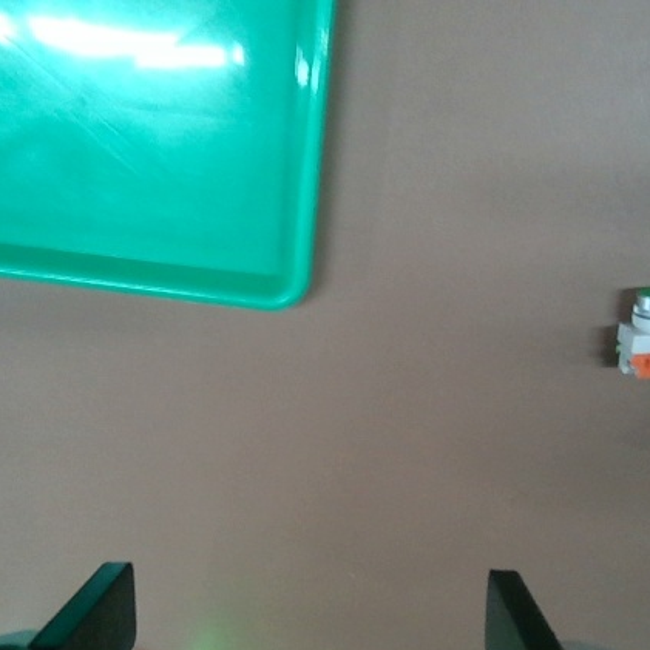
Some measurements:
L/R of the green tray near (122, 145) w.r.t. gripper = left
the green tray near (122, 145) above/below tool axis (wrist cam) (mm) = 202 up
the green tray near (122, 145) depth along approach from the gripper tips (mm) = 273
